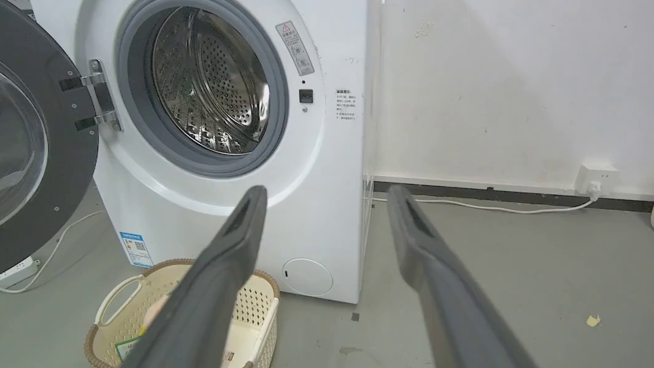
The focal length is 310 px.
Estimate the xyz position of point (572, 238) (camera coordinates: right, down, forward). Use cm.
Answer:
(70.7, 15.7, 87.4)

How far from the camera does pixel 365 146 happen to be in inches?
20.31

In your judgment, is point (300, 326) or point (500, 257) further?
point (500, 257)

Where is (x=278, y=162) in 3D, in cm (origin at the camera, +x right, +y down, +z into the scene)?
(-9.1, -4.1, 56.0)

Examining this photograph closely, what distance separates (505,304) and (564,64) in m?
0.66

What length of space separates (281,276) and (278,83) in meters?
0.42

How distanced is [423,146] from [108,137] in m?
0.87

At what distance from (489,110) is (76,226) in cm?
141.1

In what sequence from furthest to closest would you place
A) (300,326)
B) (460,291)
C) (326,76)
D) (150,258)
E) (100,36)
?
(150,258)
(300,326)
(100,36)
(326,76)
(460,291)

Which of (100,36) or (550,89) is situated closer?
(100,36)

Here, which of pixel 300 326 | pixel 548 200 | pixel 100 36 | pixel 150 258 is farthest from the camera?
pixel 548 200

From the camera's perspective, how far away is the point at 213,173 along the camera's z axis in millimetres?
607

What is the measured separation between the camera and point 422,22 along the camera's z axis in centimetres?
84.7

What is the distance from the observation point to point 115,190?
2.186 feet

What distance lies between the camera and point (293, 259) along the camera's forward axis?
0.65 meters

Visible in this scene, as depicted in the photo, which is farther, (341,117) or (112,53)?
(112,53)

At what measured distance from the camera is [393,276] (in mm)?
782

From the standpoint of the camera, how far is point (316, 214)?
0.58 meters

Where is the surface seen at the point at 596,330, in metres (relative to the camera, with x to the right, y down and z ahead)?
(0.563, 0.306, 0.627)

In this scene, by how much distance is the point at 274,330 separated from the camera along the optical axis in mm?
546

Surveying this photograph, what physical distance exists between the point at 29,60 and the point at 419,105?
918 mm

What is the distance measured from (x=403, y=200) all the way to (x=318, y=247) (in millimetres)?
530

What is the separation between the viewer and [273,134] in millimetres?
533
